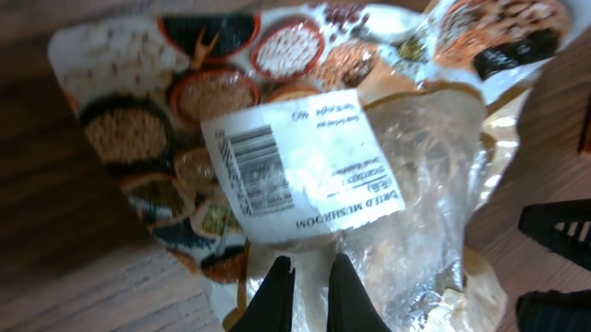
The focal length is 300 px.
The distance between the lens and point (331, 53) is 90 millimetres.
Point (133, 210) is at a depth of 87 millimetres.
When point (402, 148) and point (13, 165) are compared by camera distance, the farther is point (402, 148).
